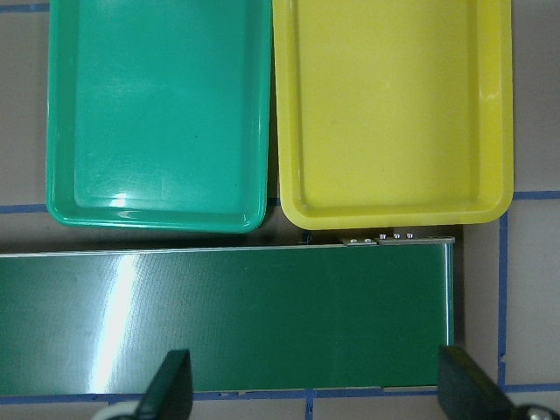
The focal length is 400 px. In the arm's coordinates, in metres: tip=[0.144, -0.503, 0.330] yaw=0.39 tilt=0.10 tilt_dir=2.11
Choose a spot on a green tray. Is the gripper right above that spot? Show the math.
Green tray: pixel (160, 83)
Where the gripper would land: (298, 267)
Offset right in the picture ~ -0.159 m
Offset up in the picture ~ 0.212 m
Picture right, in the arm's axes = (cos(yaw), sin(yaw)) = (cos(0.39), sin(0.39)) = (0.925, 0.380)
Picture up, in the arm's axes = (-sin(yaw), cos(yaw)) = (-0.380, 0.925)
Move = offset right * picture right + offset up * picture up = -0.159 * (0.925, 0.380) + 0.212 * (-0.380, 0.925) = (-0.228, 0.136) m
Target = tip + move = (0.144, -0.503) + (-0.228, 0.136) = (-0.084, -0.367) m
Distance to move = sqrt((-0.228)**2 + 0.136**2) = 0.265 m
Lined up (within 0.02 m)? 0.265 >= 0.02, so no
